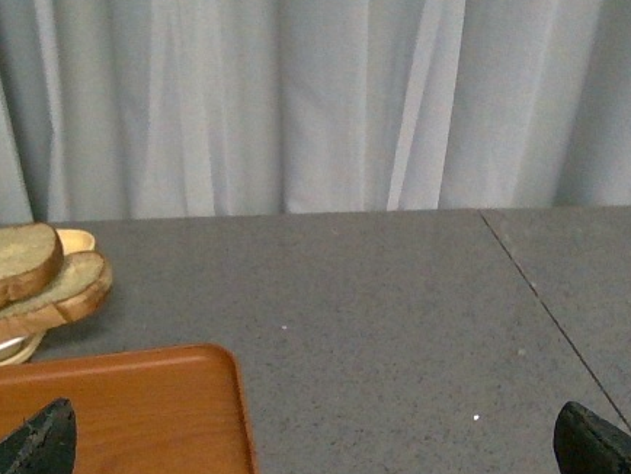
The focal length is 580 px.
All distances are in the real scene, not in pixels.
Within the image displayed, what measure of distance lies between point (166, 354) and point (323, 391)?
131 millimetres

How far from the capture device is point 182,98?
0.606m

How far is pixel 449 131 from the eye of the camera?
0.663 m

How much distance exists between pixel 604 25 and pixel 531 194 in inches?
7.62

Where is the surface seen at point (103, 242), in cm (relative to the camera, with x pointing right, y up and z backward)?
(-23.5, -0.6, -62.8)

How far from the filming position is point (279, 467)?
37.1cm

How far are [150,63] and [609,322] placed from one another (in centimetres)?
49.7

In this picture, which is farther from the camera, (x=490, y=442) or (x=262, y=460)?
(x=490, y=442)

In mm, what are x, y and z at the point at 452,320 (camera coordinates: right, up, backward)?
(122, -75, -524)

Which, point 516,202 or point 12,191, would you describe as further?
point 516,202

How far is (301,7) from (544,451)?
0.441 m

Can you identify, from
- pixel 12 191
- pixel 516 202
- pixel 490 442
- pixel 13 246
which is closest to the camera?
pixel 490 442

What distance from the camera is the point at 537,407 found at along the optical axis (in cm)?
43.2

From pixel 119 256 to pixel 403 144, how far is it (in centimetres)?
33.0

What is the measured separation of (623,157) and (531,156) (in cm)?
10.3

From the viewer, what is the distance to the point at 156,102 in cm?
60.3

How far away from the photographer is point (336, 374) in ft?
1.492

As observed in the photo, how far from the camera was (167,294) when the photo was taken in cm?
54.3

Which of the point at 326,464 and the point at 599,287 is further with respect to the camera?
the point at 599,287

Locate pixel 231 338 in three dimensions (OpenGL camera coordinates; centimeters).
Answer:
(-7.2, -8.7, -48.8)

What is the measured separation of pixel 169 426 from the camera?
39.5 cm

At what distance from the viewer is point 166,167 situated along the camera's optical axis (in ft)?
2.129

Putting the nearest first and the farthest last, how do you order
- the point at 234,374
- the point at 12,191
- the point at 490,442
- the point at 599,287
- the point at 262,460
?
the point at 262,460 < the point at 490,442 < the point at 234,374 < the point at 599,287 < the point at 12,191
